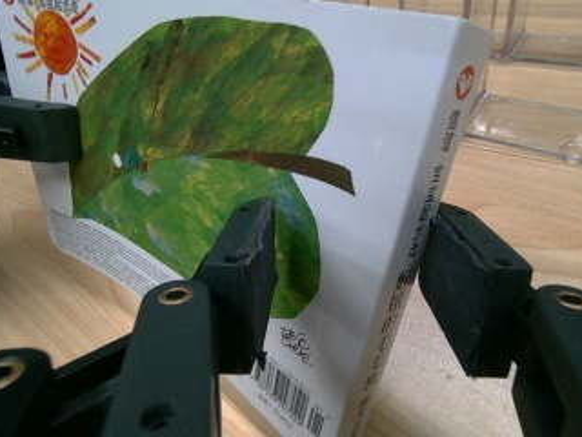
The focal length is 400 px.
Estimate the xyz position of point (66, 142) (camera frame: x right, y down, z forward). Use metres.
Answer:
(-0.089, -0.030, 0.162)

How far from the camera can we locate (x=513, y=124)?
22.1 cm

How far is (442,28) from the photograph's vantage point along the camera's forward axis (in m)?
0.063

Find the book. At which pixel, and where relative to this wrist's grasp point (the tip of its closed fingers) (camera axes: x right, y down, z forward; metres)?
(204, 117), offset (-0.039, -0.033, -0.004)

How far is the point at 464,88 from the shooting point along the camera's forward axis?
0.070 metres

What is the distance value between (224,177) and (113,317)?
0.414 feet

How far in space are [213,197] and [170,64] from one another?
0.127 ft

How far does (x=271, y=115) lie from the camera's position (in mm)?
91

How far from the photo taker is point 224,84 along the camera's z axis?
9.9cm

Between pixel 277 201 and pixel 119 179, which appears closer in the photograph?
pixel 277 201

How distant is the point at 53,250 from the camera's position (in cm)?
24.5

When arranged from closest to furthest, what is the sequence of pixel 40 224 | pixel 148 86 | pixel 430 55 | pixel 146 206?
pixel 430 55 < pixel 148 86 < pixel 146 206 < pixel 40 224

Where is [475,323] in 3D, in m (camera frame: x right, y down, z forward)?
(0.034, 0.019, 0.071)

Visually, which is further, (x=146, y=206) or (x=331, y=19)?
(x=146, y=206)

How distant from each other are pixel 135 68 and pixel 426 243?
0.338 feet

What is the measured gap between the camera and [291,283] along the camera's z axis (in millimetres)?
98

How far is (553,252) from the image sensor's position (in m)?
0.161

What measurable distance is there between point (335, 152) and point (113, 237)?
126 millimetres
